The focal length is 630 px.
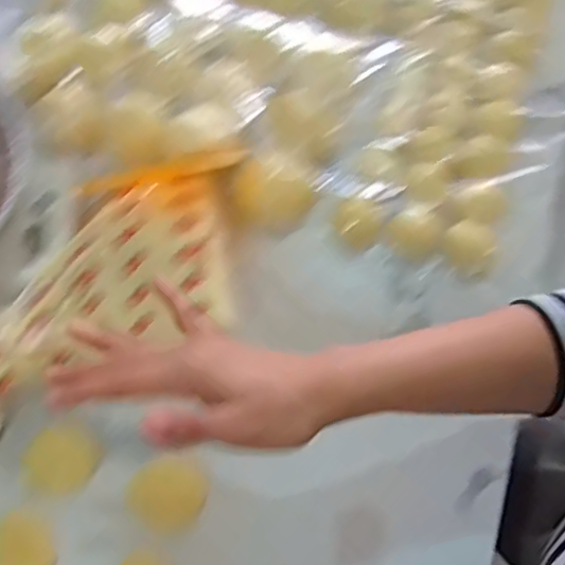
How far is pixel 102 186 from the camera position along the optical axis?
0.518 metres

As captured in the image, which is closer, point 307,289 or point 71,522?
point 71,522

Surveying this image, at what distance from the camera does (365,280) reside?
517 mm

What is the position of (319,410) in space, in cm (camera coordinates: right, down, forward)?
(1.9, 6.6, 32.8)

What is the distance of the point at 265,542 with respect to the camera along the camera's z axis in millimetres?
481

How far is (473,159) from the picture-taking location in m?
0.536

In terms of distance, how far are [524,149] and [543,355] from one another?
257 mm

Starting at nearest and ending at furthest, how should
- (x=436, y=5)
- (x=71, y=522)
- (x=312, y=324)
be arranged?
1. (x=71, y=522)
2. (x=312, y=324)
3. (x=436, y=5)

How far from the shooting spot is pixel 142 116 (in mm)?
559

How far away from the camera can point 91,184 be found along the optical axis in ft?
1.723

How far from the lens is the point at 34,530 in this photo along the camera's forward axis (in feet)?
1.505

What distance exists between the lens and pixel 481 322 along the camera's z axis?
36.9cm

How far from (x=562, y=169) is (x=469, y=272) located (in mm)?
138

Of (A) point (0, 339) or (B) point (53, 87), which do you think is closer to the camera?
(A) point (0, 339)

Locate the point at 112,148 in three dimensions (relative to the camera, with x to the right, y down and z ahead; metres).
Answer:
(-0.151, -0.119, 0.553)

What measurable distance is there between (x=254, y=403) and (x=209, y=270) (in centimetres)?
18.8

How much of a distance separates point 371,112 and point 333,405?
0.992 ft

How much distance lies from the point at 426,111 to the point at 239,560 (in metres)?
0.395

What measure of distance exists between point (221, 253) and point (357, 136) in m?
0.163

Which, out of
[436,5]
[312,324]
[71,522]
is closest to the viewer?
[71,522]

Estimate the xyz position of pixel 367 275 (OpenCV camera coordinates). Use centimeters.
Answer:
(6.9, -0.7, 51.5)

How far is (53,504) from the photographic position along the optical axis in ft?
1.533

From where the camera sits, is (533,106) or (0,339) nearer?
(0,339)
